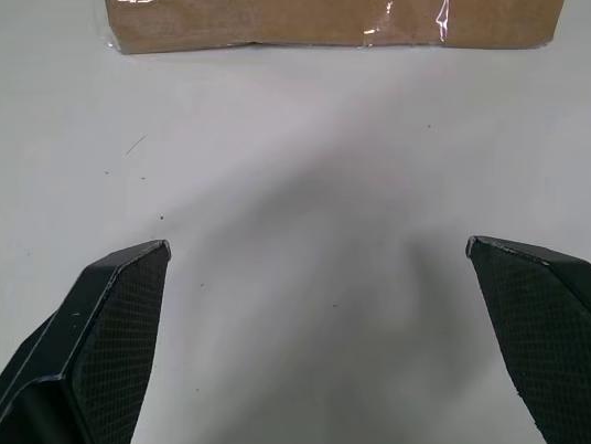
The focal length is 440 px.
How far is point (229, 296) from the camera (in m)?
0.148
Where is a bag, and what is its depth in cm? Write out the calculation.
Pixel: (333, 6)
Edges: (106, 9), (560, 9)
Span in pixels = 560 - 106 = 454 px
True span ≈ 20.5 cm
Distance = focal length * true span / span in pixels = 440 * 20.5 / 454 = 19.9 cm
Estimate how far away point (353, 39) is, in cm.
19.8
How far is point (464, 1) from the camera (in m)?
0.193
